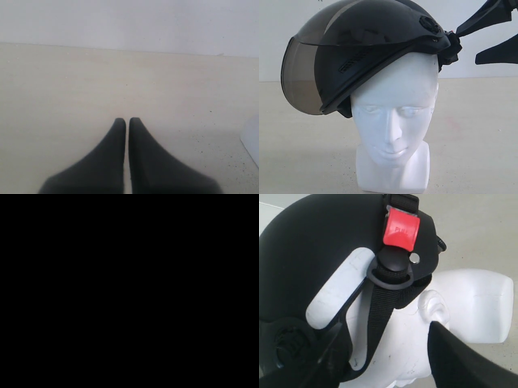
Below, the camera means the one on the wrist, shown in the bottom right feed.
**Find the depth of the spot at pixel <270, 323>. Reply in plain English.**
From the lens, the spot at pixel <270, 323> is about 151 mm away.

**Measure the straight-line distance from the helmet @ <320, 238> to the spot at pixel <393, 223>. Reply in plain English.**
distance from the helmet @ <320, 238> to the spot at pixel <393, 223> is roughly 59 mm

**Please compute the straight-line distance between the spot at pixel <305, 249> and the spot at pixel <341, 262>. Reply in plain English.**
Straight-line distance, the spot at pixel <305, 249> to the spot at pixel <341, 262>: 32 mm.

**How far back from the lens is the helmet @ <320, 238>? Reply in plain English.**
The depth of the helmet @ <320, 238> is 153 mm.

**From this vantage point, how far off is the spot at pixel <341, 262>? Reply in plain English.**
By my estimate, the spot at pixel <341, 262> is 146 mm from the camera.

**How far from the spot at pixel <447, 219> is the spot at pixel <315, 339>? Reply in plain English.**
The estimated distance from the spot at pixel <447, 219> to the spot at pixel <315, 339> is 445 mm.

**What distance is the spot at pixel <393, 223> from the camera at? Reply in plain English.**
The camera's distance to the spot at pixel <393, 223> comes out to 137 mm.

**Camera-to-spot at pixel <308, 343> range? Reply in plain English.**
The spot at pixel <308, 343> sits 137 mm from the camera.

